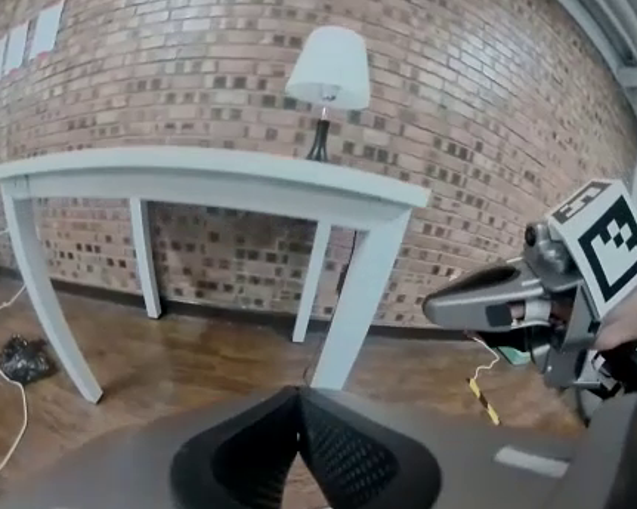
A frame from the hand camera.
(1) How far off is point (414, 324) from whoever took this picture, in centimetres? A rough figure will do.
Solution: The depth is 119 centimetres.
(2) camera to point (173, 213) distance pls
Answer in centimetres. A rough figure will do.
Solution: I'd say 82 centimetres.
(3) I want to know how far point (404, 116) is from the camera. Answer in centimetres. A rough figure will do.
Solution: That's 80 centimetres.
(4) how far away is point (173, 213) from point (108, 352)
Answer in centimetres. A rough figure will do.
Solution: About 67 centimetres apart.
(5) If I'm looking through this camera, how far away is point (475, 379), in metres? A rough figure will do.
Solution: Around 0.98 metres.
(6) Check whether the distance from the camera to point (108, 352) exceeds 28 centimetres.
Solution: yes
